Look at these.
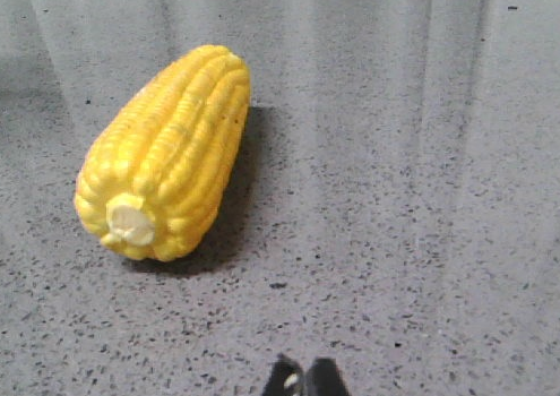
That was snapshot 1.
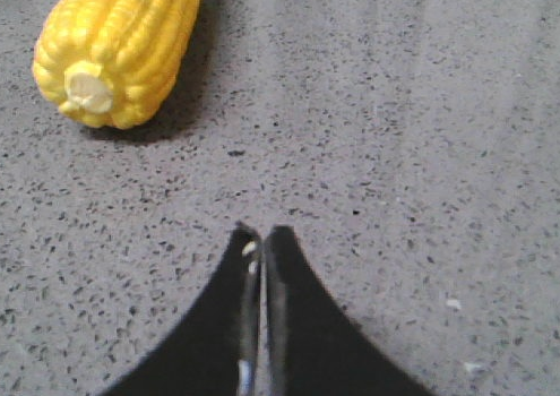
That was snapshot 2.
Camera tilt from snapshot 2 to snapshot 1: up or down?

up

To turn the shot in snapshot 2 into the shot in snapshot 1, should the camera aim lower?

no

